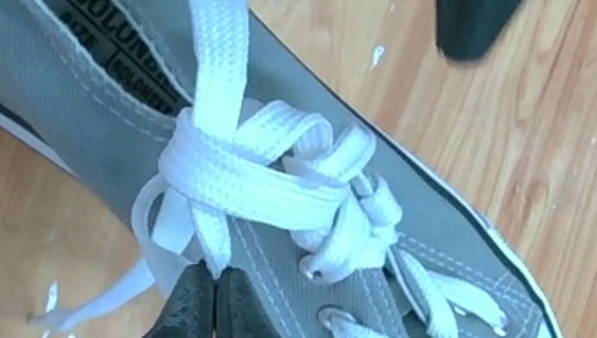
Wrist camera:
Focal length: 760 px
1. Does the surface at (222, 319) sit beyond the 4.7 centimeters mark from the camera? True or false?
True
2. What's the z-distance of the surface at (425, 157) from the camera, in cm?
26.2 centimeters
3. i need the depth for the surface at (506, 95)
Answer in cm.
27.4 centimeters
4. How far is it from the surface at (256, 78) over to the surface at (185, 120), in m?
0.034 meters
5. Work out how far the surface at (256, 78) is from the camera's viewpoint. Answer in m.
0.160 meters
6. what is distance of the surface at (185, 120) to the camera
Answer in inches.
5.1 inches
